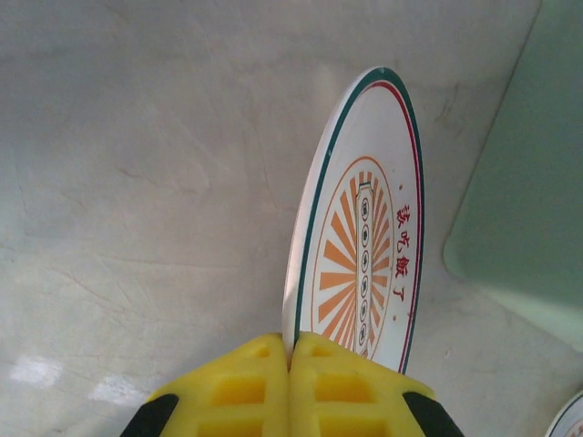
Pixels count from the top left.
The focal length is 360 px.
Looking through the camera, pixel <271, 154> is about 252 millimeters away.
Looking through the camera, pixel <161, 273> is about 228 millimeters away.
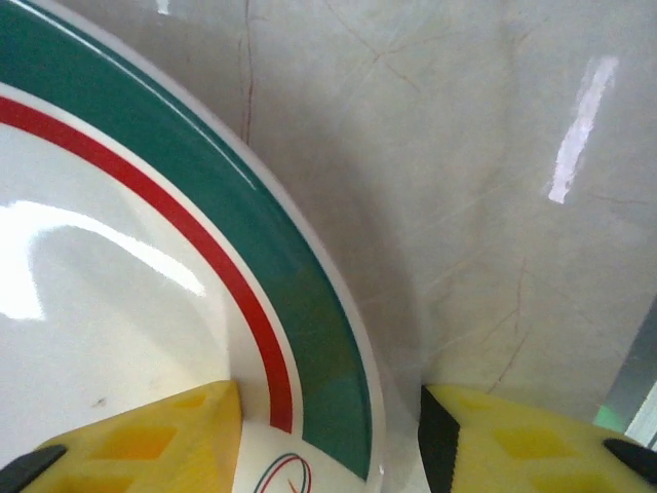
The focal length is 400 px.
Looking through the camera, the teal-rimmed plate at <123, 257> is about 81 millimeters away.
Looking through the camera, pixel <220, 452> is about 78 millimeters away.
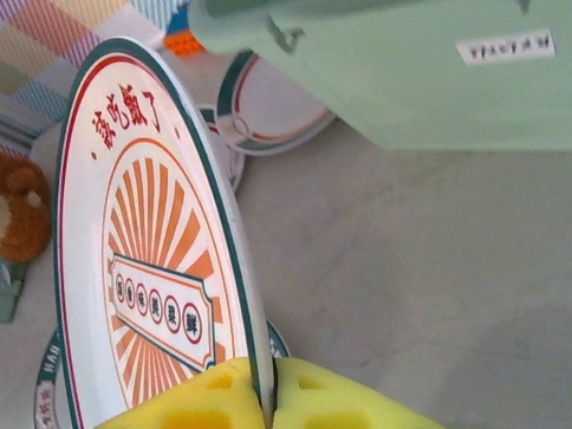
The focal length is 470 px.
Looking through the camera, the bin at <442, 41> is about 211 millimeters away.
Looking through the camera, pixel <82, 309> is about 201 millimeters away.
